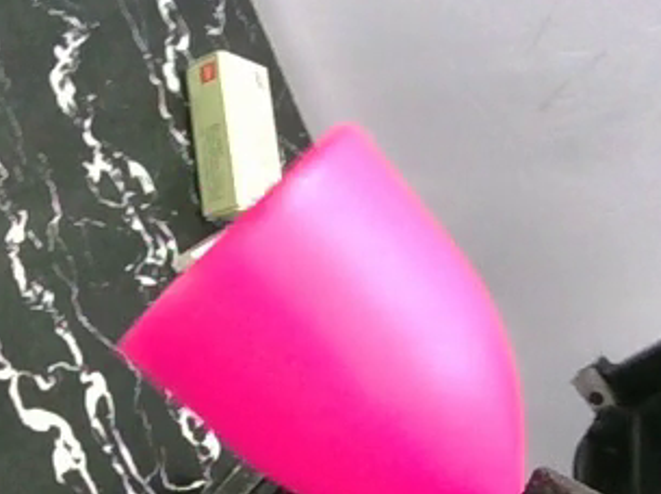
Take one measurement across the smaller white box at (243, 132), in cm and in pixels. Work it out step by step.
Real size ≈ 5.9 cm
Edge pixels: (193, 139), (274, 129)
Size in the image = sqrt((274 - 193)^2 + (139 - 129)^2) = 82 px
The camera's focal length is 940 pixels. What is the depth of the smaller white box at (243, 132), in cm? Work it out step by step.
Distance from the camera = focal length * real size / size in the image = 940 * 5.9 / 82 = 67.6 cm
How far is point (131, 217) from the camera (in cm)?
59.8
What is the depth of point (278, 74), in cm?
76.5
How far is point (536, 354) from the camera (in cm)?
83.0
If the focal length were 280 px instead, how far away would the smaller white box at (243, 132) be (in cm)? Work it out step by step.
Distance from the camera = focal length * real size / size in the image = 280 * 5.9 / 82 = 20.1 cm
